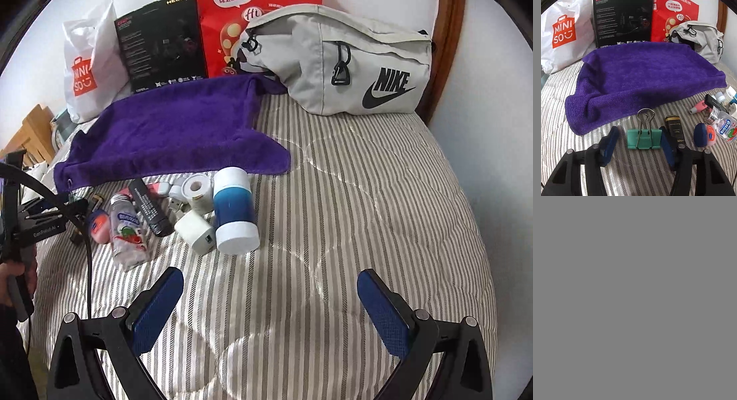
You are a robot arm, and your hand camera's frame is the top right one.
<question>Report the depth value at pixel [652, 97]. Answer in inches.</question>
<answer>That's 5.1in.</answer>
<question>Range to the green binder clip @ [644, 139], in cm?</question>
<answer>Roughly 10.2cm from the viewpoint.</answer>
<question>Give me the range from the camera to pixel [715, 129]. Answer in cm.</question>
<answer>Roughly 11.7cm from the viewpoint.</answer>
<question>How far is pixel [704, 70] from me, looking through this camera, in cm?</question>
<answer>23.2cm from the camera.</answer>
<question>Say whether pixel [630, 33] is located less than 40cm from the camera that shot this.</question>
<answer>Yes</answer>
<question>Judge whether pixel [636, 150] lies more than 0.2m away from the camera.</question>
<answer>No</answer>
